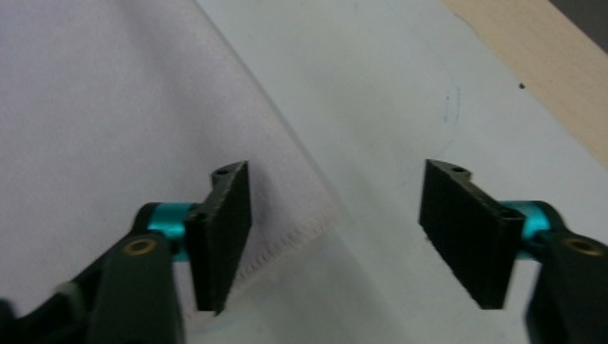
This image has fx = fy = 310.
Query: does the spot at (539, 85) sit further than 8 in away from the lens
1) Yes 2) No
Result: 2
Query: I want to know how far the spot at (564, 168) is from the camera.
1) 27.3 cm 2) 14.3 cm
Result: 2
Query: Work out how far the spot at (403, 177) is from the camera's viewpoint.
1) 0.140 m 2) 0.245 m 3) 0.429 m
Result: 1
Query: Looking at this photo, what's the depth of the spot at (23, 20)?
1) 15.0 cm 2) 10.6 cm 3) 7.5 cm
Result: 1
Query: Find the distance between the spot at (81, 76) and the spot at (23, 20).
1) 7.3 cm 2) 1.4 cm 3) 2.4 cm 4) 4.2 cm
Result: 4
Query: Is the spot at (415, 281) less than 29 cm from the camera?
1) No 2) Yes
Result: 2
